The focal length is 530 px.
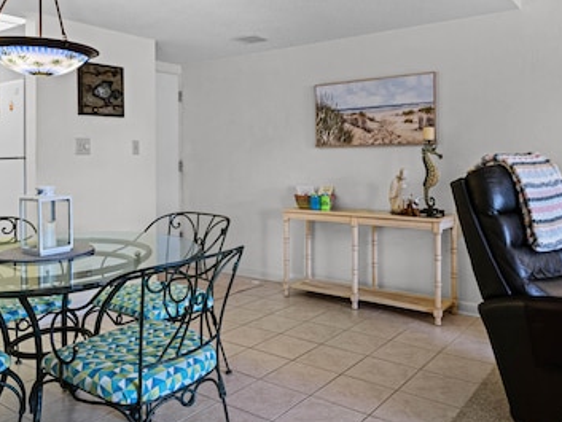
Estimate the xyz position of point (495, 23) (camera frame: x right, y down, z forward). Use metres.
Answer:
(1.51, -1.33, 3.69)

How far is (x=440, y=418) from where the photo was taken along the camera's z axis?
2447 mm

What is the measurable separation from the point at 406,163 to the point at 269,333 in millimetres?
1705

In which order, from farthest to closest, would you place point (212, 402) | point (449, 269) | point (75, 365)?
point (449, 269) → point (212, 402) → point (75, 365)

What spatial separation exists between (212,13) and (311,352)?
239cm

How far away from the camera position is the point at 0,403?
2552 millimetres

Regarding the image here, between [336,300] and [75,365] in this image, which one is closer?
[75,365]

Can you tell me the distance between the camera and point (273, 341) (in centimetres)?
345

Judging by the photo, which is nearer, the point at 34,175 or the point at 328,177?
the point at 34,175

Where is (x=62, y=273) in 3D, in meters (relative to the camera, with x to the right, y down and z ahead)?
(-0.81, 0.23, 1.97)

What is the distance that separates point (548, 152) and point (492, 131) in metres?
0.39

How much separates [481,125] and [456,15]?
0.81 metres

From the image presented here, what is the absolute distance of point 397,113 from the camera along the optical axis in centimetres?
417

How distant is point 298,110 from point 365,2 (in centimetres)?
146

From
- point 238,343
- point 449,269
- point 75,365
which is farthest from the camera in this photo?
point 449,269

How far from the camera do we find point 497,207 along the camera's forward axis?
7.62 feet

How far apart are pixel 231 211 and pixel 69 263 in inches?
127

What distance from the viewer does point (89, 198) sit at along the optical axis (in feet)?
13.2

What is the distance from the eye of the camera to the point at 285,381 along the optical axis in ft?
9.30

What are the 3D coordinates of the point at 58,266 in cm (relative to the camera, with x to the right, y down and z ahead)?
(-88, 22, 207)

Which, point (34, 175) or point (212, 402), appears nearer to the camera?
point (212, 402)

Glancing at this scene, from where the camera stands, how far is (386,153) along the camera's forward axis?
4.29 metres

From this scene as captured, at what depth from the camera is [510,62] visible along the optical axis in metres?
3.66
